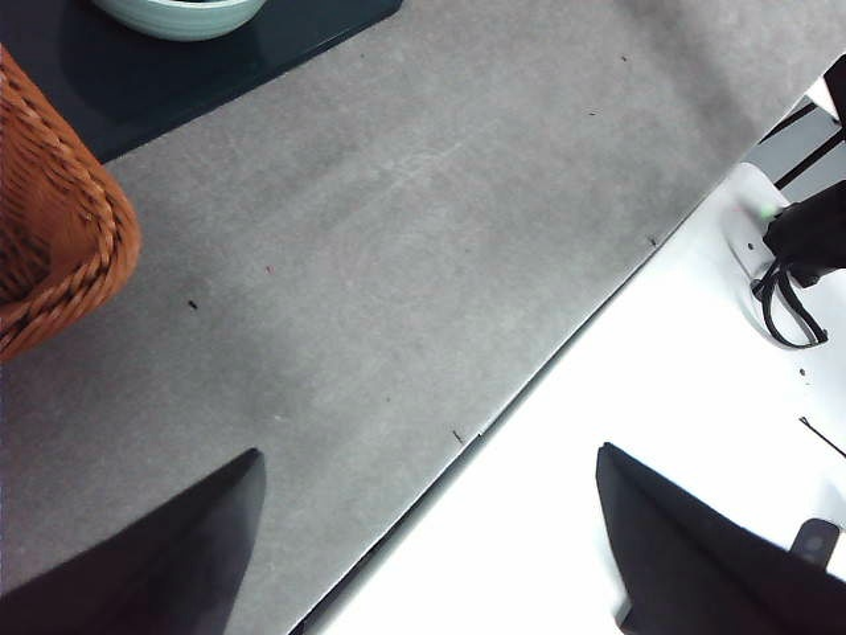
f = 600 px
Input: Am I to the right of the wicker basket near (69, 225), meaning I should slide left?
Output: yes
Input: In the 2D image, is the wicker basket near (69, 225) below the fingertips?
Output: no
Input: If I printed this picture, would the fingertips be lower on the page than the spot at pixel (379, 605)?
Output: no
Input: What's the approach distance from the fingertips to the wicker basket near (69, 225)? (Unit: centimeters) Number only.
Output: 14.2
